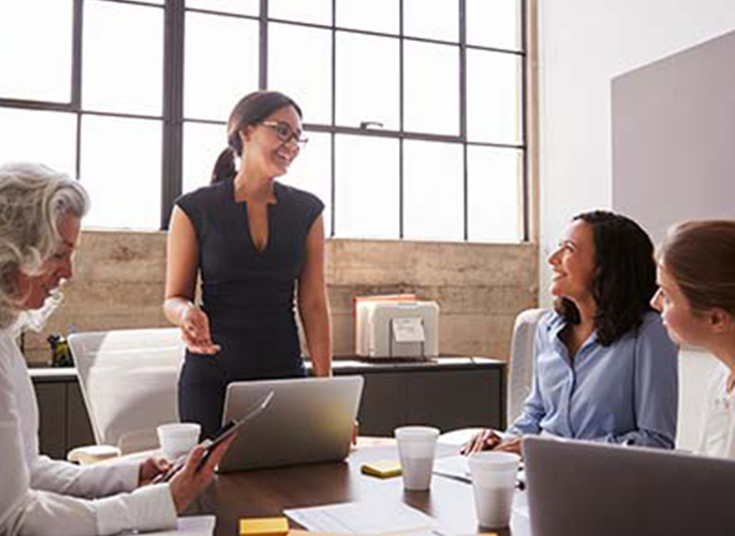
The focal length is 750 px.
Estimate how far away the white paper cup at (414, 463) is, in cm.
145.0
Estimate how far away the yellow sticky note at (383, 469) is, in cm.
159.1
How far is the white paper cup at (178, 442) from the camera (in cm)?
149.9
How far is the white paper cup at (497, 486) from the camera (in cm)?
122.5
